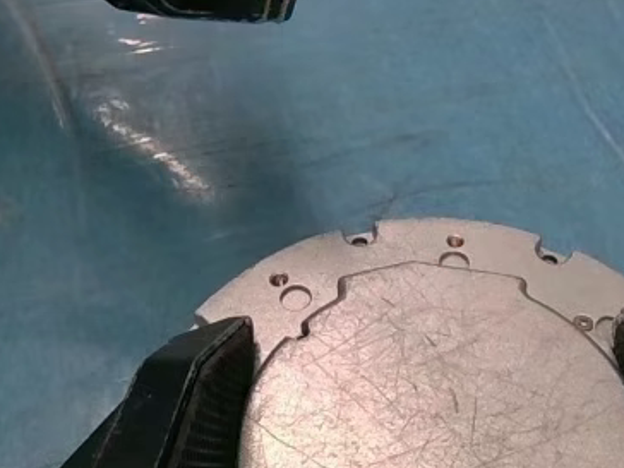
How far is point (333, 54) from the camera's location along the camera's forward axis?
213 millimetres

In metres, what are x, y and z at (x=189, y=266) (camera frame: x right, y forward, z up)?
(-0.029, 0.161, -0.008)

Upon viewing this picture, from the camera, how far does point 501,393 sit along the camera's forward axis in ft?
0.280

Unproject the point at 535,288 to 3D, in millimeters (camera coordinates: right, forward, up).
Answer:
(35, 105, -9)

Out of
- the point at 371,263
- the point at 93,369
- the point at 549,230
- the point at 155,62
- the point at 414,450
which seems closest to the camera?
the point at 414,450

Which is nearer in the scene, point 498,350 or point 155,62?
point 498,350

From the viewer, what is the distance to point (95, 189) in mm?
176

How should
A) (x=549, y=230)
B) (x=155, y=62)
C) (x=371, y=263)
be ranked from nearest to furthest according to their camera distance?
1. (x=371, y=263)
2. (x=549, y=230)
3. (x=155, y=62)

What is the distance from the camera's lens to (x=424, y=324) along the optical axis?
9.4 centimetres

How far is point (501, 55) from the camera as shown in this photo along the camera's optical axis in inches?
8.46

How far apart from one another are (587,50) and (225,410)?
18.6 cm

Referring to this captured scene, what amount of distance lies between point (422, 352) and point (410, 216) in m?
0.085

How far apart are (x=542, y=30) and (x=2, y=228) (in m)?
0.174

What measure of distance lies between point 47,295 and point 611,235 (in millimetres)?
137

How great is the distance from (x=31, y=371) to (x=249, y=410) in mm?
75

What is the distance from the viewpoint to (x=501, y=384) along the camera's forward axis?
0.283 feet

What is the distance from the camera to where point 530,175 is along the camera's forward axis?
0.182m

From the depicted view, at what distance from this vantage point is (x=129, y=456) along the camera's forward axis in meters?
0.068

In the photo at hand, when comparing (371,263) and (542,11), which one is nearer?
(371,263)

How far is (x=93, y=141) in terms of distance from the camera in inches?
7.36

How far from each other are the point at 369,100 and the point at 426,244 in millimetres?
97

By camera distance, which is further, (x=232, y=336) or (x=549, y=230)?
(x=549, y=230)

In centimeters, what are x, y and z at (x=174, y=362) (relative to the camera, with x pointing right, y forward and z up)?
(-1.7, 8.2, -1.6)
